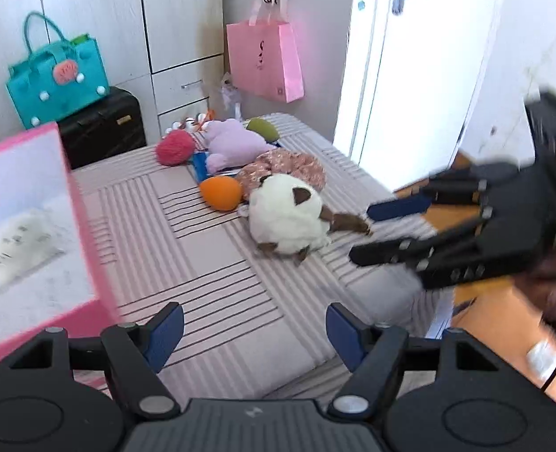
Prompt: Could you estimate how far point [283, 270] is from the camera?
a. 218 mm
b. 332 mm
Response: b

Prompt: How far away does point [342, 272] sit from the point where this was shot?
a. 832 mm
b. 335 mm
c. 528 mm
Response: b

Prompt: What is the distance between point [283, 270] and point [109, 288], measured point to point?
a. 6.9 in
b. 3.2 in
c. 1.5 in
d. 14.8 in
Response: a

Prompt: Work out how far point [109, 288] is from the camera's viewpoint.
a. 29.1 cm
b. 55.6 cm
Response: a

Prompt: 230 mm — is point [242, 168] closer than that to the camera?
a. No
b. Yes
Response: a

